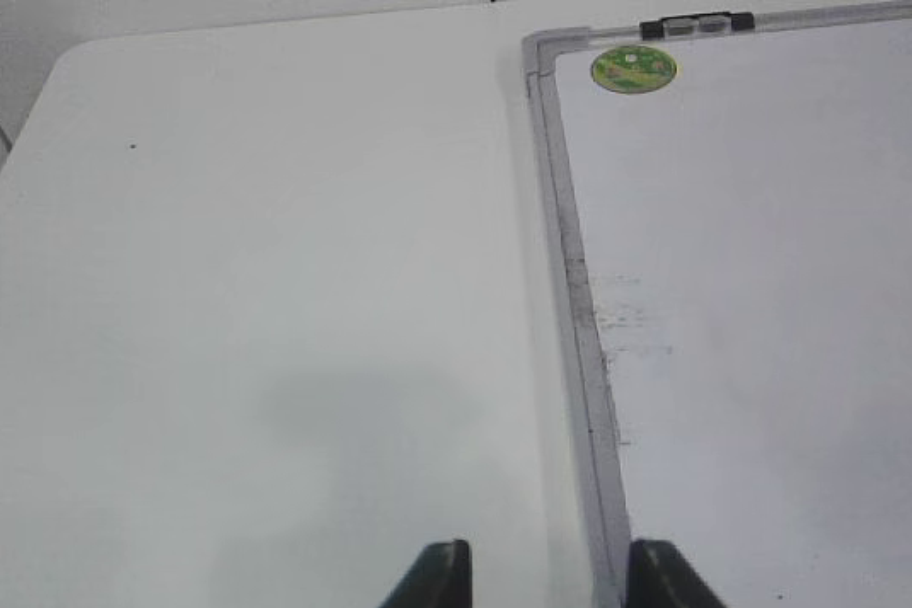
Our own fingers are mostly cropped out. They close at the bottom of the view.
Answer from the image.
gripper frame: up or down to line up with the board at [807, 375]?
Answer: down
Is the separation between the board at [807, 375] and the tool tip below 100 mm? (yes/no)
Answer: no
